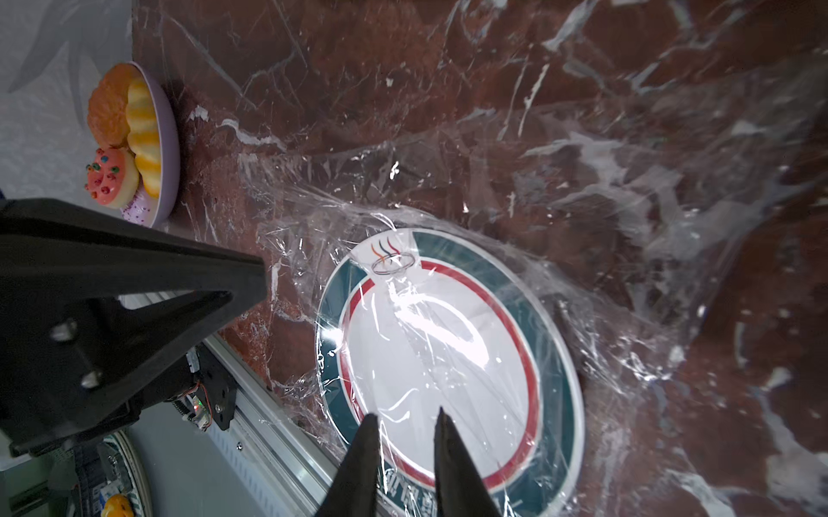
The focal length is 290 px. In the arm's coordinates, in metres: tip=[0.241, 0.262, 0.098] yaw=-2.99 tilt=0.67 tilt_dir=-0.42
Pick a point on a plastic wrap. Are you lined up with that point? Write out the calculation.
Plastic wrap: pixel (604, 192)
Spot straight below the gripper: (490, 339)
Offset right in the image ≈ 0.048 m
Offset up in the image ≈ 0.076 m
Image right, in the arm's axes = (cos(yaw), sin(yaw)) = (cos(-2.99), sin(-2.99)) = (-0.989, -0.151)
Image up, in the arm's axes = (-sin(yaw), cos(yaw)) = (0.151, -0.989)
Move = offset right * image right + offset up * image up = 0.048 * (-0.989, -0.151) + 0.076 * (0.151, -0.989) = (-0.036, -0.082) m
Target = tip + move = (0.241, 0.262) + (-0.036, -0.082) = (0.205, 0.180) m
Distance to move = sqrt((-0.036)^2 + (-0.082)^2) = 0.090 m
Lined up (within 0.02 m)? 0.090 >= 0.02, so no
